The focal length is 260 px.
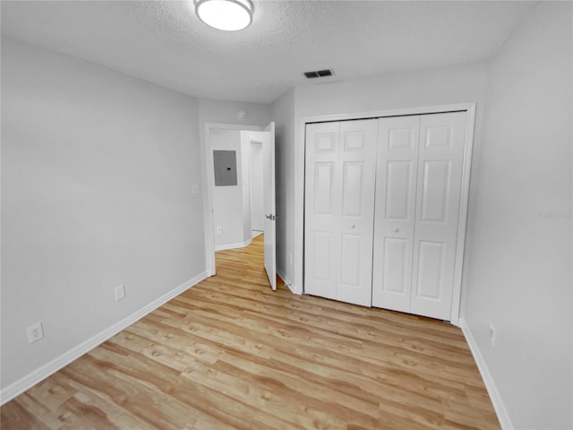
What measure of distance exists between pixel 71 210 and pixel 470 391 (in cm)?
309

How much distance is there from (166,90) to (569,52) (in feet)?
10.0

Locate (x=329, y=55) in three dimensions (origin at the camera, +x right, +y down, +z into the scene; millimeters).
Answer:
(327, -1221, 1980)

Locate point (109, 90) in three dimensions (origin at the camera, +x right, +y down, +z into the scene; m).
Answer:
(-1.51, -1.07, 2.20)

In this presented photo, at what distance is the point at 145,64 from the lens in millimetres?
2123

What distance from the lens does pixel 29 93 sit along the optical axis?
1.71m

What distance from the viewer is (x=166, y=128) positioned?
277 cm

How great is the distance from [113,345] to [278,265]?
6.79ft

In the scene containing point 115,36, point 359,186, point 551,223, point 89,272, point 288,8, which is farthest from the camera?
point 359,186

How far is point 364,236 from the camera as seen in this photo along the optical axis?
2639mm

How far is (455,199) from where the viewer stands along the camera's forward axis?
226 cm

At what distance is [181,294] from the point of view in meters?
3.05

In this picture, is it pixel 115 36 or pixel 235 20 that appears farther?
pixel 115 36

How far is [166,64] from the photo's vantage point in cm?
213

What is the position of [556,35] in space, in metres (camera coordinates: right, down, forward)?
(1.27, -0.85, 1.21)

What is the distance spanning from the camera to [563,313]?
3.46ft

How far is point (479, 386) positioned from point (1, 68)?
367 centimetres

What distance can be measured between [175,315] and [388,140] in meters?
2.71

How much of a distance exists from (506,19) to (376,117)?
1056 millimetres

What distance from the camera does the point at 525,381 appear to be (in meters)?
1.30

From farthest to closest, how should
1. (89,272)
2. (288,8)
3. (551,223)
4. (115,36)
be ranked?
(89,272) > (115,36) > (288,8) > (551,223)

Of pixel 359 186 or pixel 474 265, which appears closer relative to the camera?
pixel 474 265

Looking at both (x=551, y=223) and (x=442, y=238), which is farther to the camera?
(x=442, y=238)
